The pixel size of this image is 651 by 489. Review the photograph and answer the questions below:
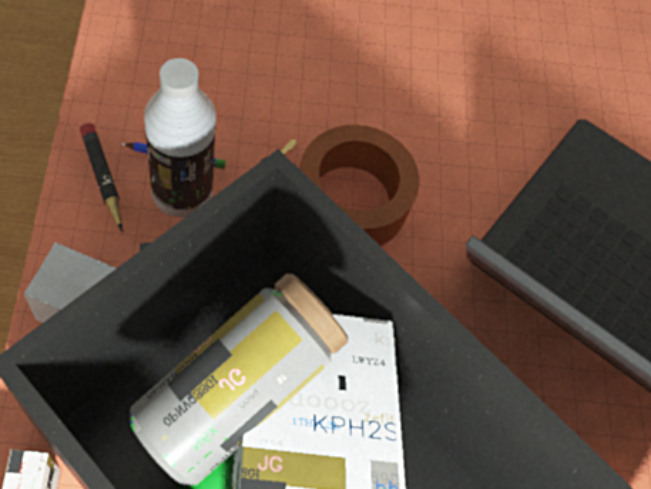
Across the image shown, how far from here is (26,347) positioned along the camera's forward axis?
52.9cm

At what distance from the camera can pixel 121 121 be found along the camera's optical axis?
2.682 feet

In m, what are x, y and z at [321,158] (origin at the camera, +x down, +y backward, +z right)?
(-0.080, -0.773, -0.005)

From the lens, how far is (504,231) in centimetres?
80.8

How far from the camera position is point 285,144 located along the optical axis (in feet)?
2.731

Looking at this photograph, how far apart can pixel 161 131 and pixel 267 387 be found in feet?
0.823

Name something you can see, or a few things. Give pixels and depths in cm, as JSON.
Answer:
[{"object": "box", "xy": [326, 475], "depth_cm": 52.2}, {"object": "bottle", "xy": [180, 140], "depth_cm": 66.6}]

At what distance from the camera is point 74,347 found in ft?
1.898

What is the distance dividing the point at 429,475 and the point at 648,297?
27.4 cm

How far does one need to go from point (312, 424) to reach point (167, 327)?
20.8cm

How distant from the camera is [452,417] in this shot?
65.9 centimetres

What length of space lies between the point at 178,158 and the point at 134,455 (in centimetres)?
25.0

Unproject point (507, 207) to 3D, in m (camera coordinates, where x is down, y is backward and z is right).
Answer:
(-0.036, -0.823, 0.176)

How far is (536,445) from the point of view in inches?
23.00

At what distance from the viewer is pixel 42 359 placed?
1.808ft
